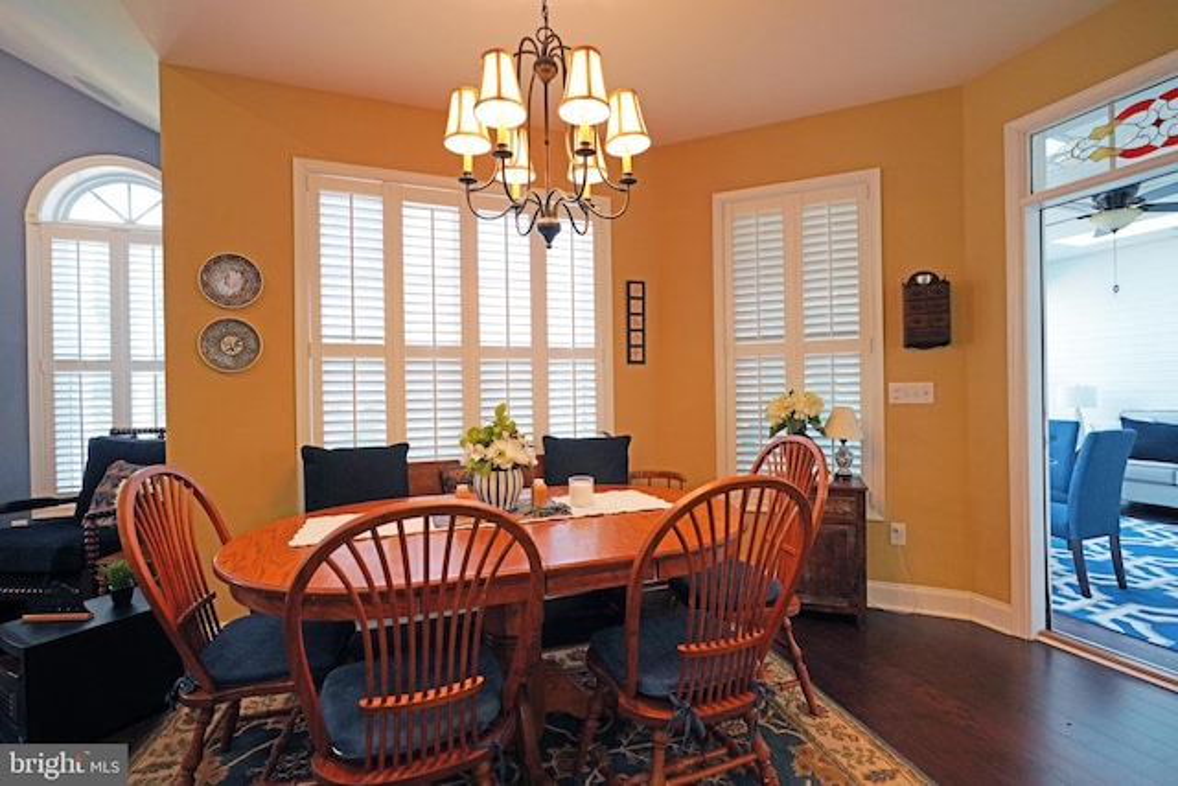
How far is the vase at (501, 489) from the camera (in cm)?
212.9
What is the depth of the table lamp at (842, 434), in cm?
315.6
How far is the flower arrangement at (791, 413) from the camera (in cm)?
318.0
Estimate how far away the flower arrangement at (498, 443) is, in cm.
213.5
